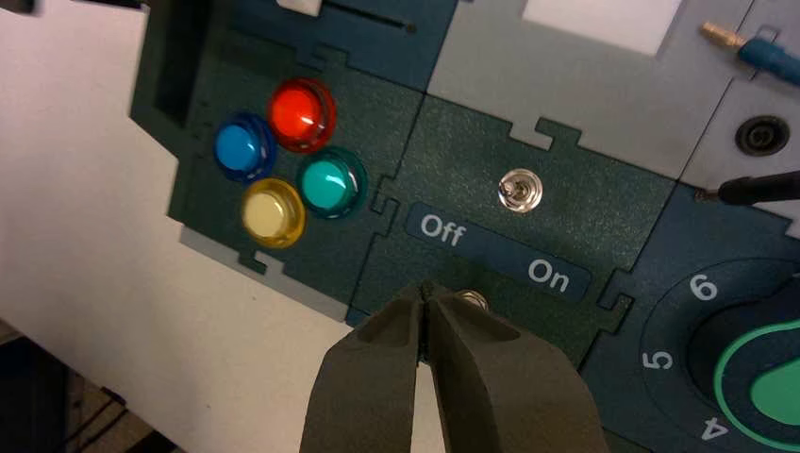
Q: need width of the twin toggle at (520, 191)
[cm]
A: 1.7 cm
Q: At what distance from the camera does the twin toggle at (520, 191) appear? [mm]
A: 158 mm
